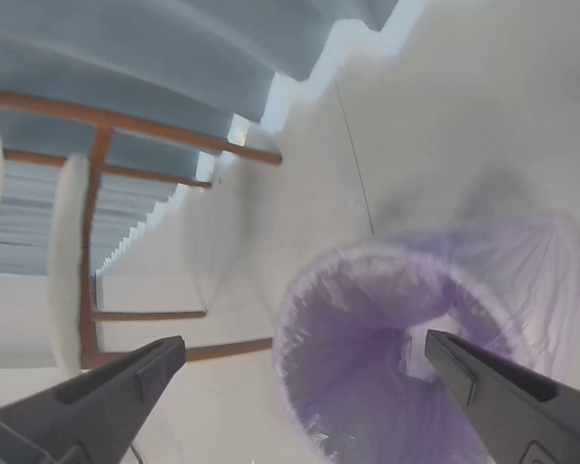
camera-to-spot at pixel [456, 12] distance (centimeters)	31.1
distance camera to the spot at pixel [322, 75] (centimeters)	52.7
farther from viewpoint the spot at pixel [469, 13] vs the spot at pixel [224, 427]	spot at pixel [224, 427]
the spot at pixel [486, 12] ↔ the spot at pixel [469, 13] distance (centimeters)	3.1
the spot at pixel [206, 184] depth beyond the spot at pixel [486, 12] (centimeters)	56.9
